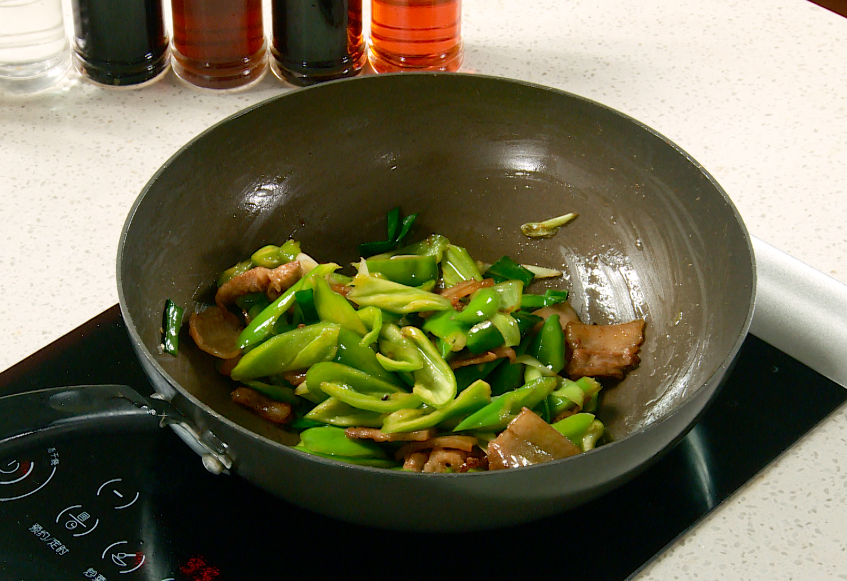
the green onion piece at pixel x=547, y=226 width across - 1.0 centimeters.
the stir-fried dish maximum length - 23.5 centimeters.
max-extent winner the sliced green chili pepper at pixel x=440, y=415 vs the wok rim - The wok rim.
